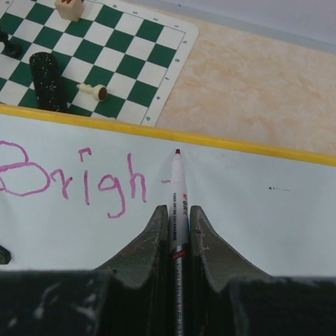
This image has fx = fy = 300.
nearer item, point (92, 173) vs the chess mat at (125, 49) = point (92, 173)
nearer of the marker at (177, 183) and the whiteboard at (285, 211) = marker
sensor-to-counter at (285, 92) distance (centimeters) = 45.2
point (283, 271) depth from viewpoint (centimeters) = 24.0
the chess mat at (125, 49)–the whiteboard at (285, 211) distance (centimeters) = 38.6
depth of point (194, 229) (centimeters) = 10.4
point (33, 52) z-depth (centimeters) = 50.2
